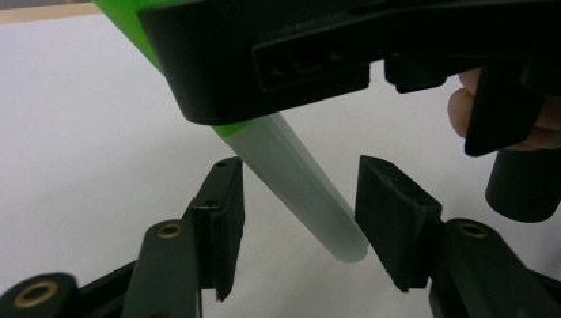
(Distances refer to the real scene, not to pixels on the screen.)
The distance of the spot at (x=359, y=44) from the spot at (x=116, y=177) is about 19.2cm.
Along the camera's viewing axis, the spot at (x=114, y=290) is 7.6cm out.
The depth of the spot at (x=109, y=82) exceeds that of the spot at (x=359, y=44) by 22.0cm.
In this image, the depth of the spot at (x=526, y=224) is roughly 23.4cm.
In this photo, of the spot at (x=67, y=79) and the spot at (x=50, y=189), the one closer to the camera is the spot at (x=50, y=189).
